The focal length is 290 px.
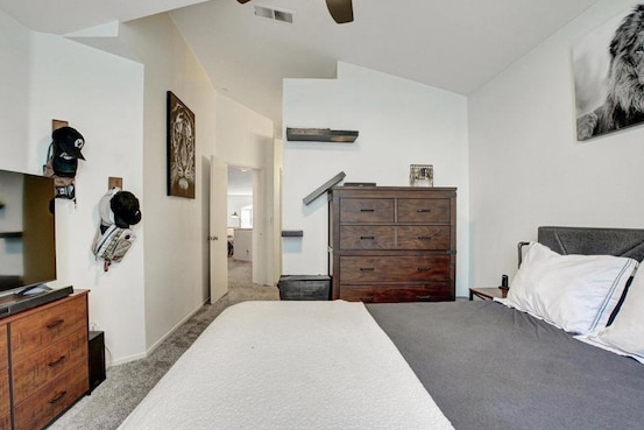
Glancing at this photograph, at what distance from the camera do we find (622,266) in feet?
4.63

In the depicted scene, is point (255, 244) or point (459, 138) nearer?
point (459, 138)

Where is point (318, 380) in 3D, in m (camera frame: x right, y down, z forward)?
(-0.01, 0.50, 0.85)

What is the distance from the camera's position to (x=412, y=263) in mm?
2575

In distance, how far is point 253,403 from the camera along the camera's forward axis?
28.8 inches

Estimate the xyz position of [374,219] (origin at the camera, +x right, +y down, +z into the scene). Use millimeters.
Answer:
(456, 44, 2562)

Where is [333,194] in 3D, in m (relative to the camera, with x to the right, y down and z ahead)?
(0.09, -0.18, 2.55)

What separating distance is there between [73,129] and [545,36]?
3.45 m

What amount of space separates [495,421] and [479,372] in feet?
0.80

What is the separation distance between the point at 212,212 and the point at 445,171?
310 cm

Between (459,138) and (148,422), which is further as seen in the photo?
(459,138)

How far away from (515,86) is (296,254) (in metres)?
2.50

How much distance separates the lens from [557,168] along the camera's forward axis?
212 centimetres

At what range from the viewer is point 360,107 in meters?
3.15

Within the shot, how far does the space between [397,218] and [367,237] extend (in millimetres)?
319

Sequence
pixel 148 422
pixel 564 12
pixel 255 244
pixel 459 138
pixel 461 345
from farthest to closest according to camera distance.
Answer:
pixel 255 244
pixel 459 138
pixel 564 12
pixel 461 345
pixel 148 422

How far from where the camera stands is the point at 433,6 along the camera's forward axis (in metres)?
2.13

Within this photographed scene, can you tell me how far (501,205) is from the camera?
2.70 metres

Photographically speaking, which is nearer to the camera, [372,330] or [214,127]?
[372,330]

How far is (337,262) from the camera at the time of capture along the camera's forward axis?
2521 mm

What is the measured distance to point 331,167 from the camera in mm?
3116

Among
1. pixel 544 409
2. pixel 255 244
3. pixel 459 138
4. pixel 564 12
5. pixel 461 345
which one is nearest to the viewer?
pixel 544 409

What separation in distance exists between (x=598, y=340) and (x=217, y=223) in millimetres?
4017
